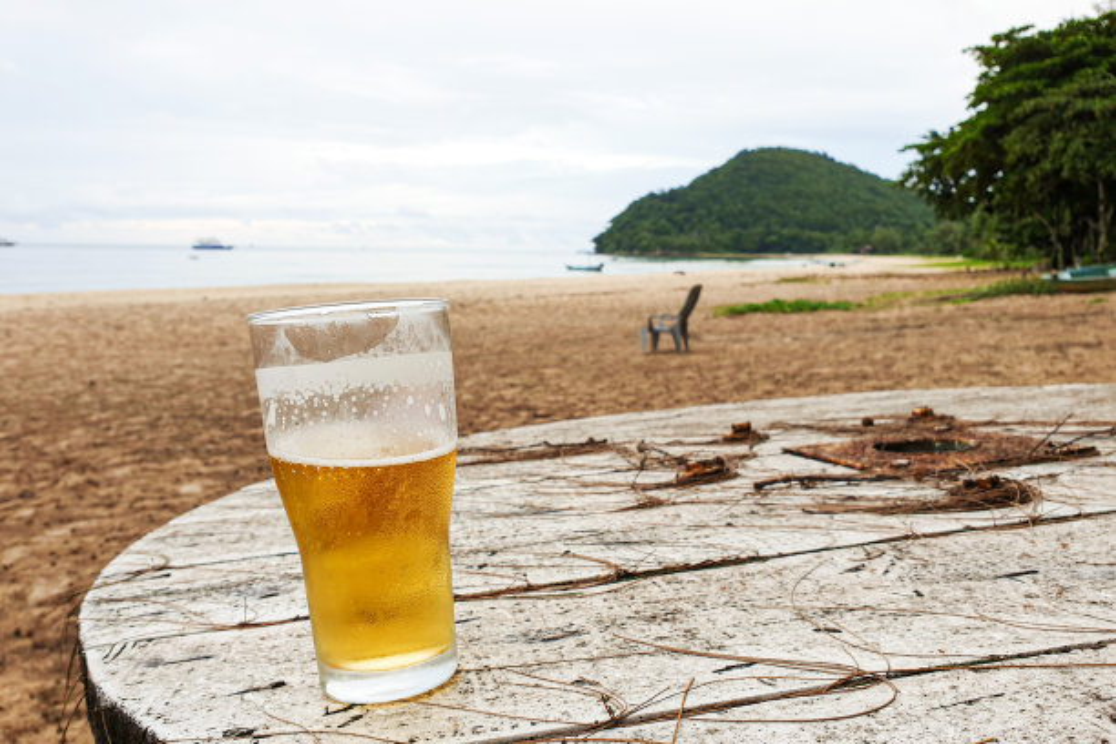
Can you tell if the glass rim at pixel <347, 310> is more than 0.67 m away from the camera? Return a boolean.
False

